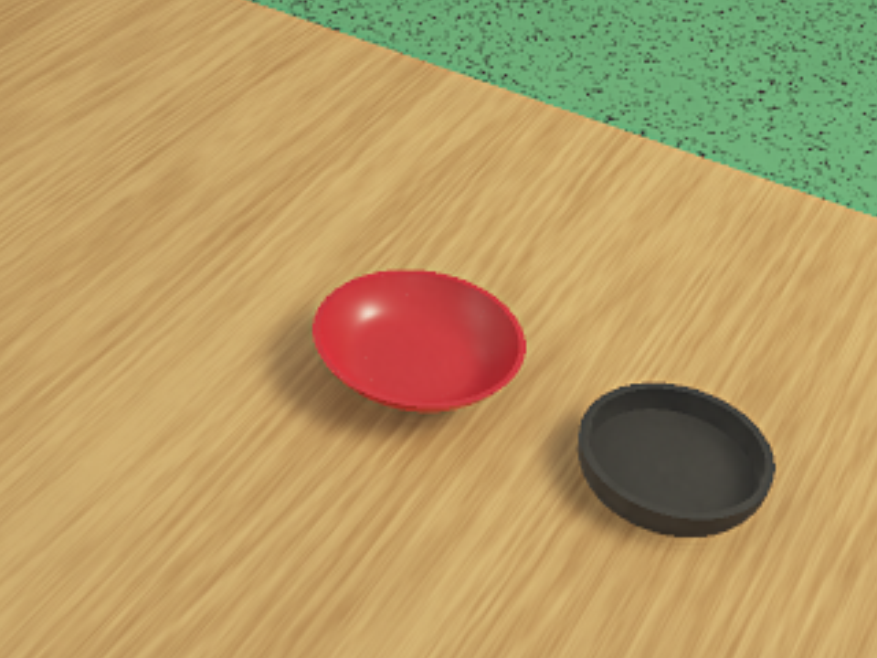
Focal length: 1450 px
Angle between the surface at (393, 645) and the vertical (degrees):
90
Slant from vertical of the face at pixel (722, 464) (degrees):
90
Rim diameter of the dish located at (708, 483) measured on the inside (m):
0.076
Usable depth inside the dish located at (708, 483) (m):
0.011
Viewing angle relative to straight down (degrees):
51
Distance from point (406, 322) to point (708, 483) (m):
0.160
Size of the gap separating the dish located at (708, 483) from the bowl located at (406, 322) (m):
0.034
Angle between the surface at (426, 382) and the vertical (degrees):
90
